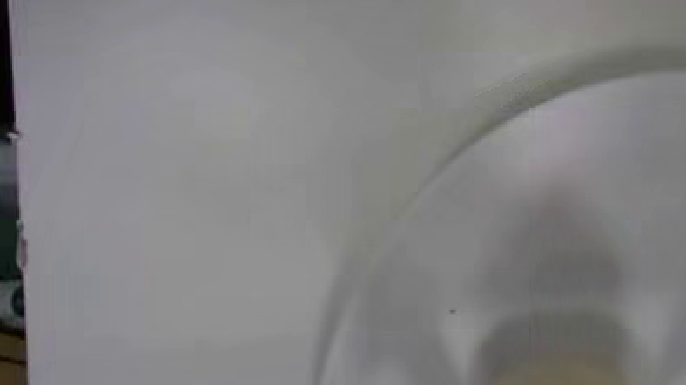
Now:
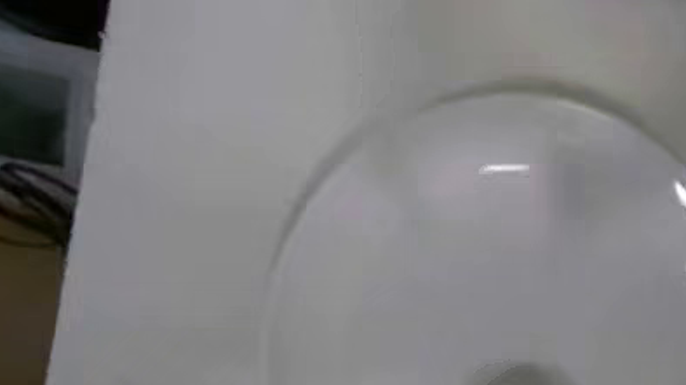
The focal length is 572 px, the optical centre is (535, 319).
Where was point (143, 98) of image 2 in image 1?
[89, 210]
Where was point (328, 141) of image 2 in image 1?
[351, 212]
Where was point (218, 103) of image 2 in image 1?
[190, 193]
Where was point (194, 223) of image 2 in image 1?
[194, 369]
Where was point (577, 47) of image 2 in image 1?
out of view
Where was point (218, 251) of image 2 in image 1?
out of view
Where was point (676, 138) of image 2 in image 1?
out of view
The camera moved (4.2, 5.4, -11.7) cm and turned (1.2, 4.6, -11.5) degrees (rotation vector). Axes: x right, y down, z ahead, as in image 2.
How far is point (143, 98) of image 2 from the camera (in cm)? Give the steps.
Same point in image 1: (89, 210)
Lens distortion: small
With the camera's turn undone = (89, 210) rotated by (-1.2, -4.6, 11.5) degrees = (46, 119)
Disparity in x = 46 − 143 = -97 px
Pixels from centre = 46 − 535 = -489 px
Depth = (focal length × move right − pixels from centre × move ahead) ÷ disparity = (572 × 4.2 − (-489) × (-11.7)) ÷ (-97) = (2402.4 − 5721.3) ÷ (-97) = -3318.9 ÷ (-97) = 34.2 cm
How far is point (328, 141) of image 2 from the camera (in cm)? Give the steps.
Same point in image 1: (351, 212)
Lens distortion: small
With the camera's turn undone = (351, 212) rotated by (-1.2, -4.6, 11.5) degrees = (325, 182)
Disparity in y = 182 − 141 = 41 px
Pixels from centre = 182 − 319 = -137 px
Depth = (focal length × move down − pixels from centre × move ahead) ÷ disparity = (572 × 5.4 − (-137) × (-11.7)) ÷ 41 = (3088.8 − 1602.9) ÷ 41 = 1485.9 ÷ 41 = 36.2 cm
